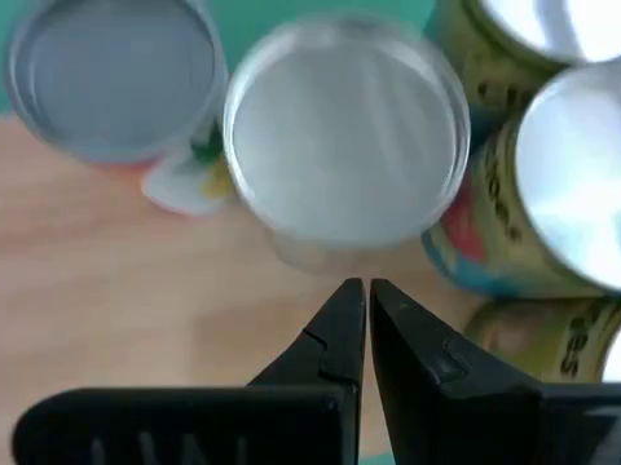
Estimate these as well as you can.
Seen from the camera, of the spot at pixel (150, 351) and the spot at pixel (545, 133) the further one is the spot at pixel (150, 351).
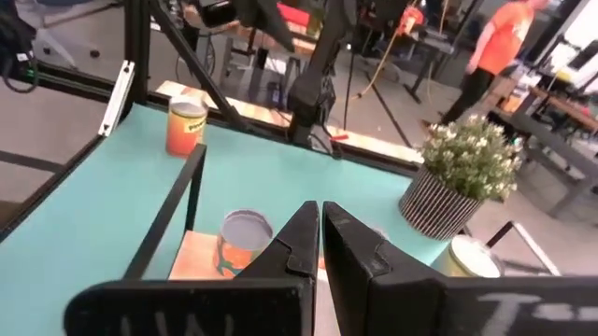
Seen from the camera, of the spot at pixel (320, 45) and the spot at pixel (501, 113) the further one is the spot at pixel (501, 113).
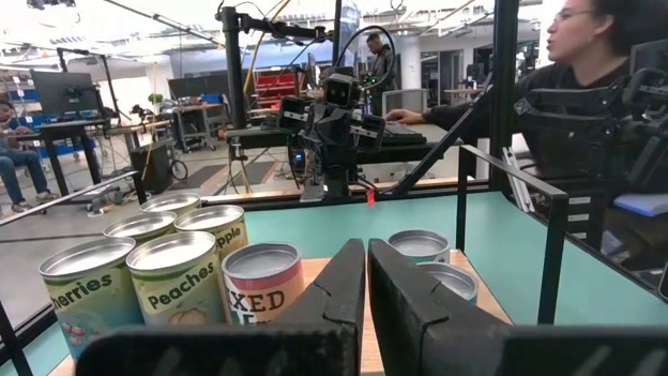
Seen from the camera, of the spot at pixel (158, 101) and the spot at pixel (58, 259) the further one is the spot at pixel (158, 101).
